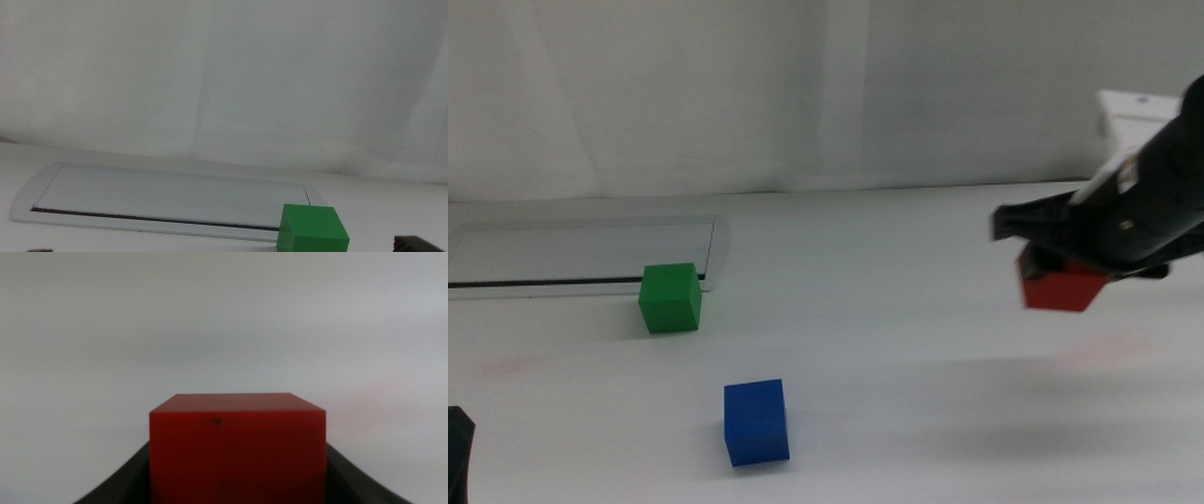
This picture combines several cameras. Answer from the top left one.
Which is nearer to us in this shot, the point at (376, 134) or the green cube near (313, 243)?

green cube near (313, 243)

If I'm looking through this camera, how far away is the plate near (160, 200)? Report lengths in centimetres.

46.8

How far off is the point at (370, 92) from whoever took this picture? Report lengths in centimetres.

55.2

